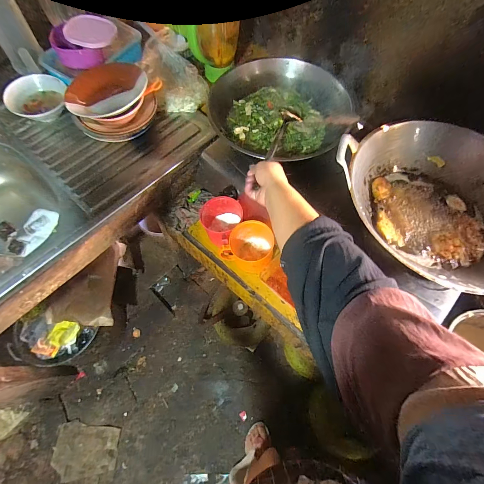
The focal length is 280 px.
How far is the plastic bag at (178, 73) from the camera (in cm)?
84.4
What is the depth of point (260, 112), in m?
0.66
